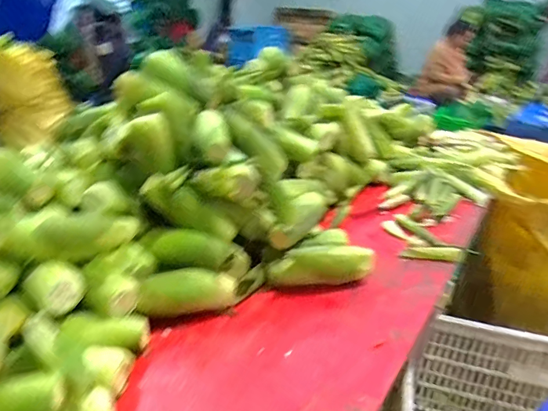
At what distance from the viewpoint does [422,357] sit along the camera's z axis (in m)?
1.029

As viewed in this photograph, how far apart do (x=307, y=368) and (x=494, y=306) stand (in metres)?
0.921

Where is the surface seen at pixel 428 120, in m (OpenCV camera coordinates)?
(0.551, -0.304, 1.531)

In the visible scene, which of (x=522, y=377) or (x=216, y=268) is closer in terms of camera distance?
(x=216, y=268)

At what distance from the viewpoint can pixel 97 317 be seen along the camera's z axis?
688 mm

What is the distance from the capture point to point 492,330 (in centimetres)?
93.8

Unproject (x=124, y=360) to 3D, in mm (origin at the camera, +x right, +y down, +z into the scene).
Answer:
(-221, 230, 635)

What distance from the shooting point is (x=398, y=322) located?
2.483 ft

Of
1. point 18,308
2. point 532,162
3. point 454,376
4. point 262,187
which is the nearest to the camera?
point 18,308

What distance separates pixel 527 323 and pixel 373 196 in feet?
2.139

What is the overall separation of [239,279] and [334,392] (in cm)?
26.6

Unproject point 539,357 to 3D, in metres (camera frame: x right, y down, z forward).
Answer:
(0.565, 0.324, 0.915)

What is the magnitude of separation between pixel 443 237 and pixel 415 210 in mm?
99

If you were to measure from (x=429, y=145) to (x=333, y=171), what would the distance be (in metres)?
0.432

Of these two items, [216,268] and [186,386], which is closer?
[186,386]

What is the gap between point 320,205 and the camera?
0.948 metres

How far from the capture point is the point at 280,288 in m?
0.853

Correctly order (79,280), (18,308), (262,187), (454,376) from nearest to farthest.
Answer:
(18,308) → (79,280) → (262,187) → (454,376)

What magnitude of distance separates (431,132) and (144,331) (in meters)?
1.161

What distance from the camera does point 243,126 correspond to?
964mm

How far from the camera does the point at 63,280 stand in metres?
0.664

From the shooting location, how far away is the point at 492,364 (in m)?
0.970

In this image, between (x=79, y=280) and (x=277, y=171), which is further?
(x=277, y=171)
